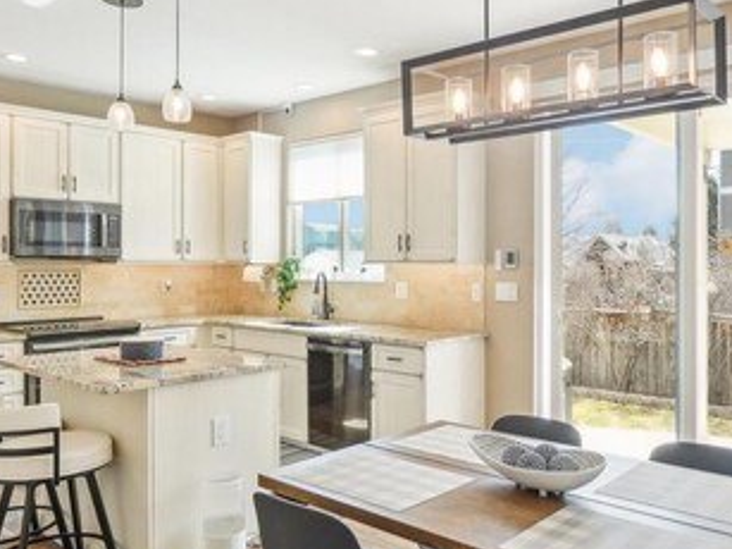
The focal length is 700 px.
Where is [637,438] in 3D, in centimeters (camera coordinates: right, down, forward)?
(157, 93, 391)

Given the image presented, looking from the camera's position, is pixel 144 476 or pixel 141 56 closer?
pixel 144 476

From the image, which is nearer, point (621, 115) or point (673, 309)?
point (621, 115)

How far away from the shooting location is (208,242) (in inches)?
248

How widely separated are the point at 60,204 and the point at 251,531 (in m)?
2.97

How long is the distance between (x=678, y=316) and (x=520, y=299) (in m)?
1.01

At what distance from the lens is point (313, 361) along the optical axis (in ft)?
16.4

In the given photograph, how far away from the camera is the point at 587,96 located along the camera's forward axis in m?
1.89

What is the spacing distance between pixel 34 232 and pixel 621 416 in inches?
163

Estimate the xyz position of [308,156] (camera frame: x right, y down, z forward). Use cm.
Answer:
(-46, -102, 608)

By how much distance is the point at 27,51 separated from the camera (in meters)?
4.73

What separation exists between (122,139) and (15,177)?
2.82 feet

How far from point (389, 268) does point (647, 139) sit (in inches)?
85.6

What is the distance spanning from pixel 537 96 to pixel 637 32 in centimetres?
51

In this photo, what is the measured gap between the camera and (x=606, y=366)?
407cm

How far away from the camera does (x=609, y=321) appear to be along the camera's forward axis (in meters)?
4.06

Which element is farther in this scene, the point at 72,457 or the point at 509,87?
the point at 72,457

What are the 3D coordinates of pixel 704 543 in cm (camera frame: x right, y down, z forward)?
(78, 62, 156)

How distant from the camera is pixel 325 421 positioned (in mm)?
4902

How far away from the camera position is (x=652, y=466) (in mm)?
2138

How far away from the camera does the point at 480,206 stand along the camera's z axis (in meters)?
4.51

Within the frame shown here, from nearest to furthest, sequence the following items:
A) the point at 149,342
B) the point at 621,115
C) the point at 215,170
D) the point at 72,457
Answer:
the point at 621,115
the point at 72,457
the point at 149,342
the point at 215,170

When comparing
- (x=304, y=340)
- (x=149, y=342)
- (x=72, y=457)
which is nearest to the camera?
(x=72, y=457)
